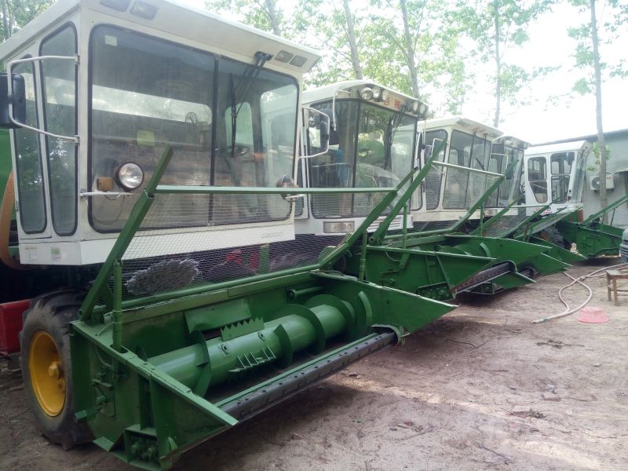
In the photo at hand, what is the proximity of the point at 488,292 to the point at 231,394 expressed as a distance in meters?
4.43

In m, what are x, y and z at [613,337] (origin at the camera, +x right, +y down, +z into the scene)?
(3.12, 1.06, 4.75)

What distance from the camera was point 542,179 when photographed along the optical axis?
11523 millimetres

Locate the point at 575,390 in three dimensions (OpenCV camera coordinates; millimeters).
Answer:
(2026, 1200, 3533)

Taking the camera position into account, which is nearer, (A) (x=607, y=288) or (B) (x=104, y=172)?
(B) (x=104, y=172)

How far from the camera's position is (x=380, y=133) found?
586 cm

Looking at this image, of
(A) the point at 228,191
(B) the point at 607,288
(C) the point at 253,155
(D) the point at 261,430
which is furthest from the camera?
(B) the point at 607,288

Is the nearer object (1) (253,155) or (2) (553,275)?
(1) (253,155)

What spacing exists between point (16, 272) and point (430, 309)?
152 inches

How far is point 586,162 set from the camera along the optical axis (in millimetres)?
11891

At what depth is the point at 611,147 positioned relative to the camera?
55.1ft

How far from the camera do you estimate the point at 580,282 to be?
774 cm

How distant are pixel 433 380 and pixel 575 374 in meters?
1.19

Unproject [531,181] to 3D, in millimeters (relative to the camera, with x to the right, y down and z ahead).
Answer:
(5537, -1367, 11602)

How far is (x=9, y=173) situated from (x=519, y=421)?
5196mm

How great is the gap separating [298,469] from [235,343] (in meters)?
0.84

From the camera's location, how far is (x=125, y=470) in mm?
2699

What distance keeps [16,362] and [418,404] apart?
4266 mm

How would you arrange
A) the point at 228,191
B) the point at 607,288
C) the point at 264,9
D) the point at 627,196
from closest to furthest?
the point at 228,191
the point at 607,288
the point at 627,196
the point at 264,9

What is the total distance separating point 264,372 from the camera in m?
3.16

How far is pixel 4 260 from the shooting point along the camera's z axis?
3.68 meters

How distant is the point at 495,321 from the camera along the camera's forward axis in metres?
5.63

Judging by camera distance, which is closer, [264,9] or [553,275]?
[553,275]
